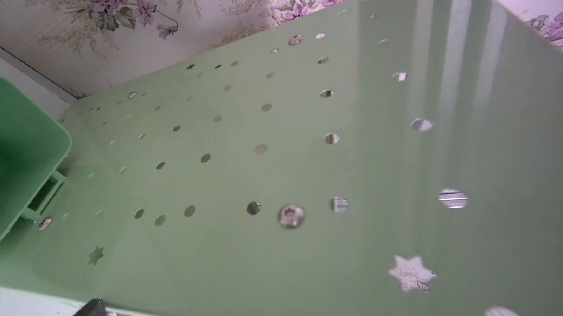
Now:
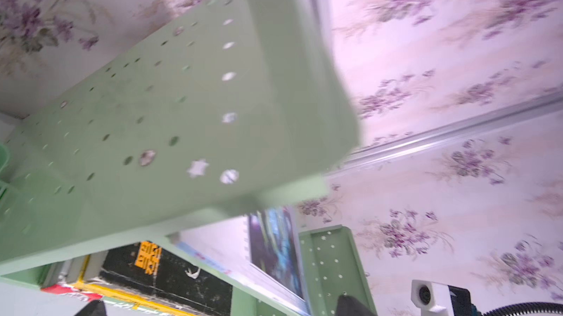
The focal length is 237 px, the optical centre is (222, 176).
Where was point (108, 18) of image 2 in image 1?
[195, 8]
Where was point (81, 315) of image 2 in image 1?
on the gripper
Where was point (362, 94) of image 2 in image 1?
hidden
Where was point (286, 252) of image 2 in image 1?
hidden
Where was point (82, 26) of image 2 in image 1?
[165, 12]
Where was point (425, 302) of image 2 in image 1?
out of view
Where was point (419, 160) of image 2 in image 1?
hidden
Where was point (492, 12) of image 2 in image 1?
out of view
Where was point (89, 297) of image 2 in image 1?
out of view
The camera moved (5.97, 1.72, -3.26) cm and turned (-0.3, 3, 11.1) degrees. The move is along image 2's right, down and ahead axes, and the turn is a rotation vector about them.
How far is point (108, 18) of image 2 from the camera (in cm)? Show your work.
In image 1: (195, 8)
Lens distortion: small, but non-square pixels can throw off triangulation
Depth by eye ≈ 26.9 cm
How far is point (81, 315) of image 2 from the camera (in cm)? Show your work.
In image 1: it moves with the camera, so can't triangulate
Depth by eye ≈ 8.1 cm
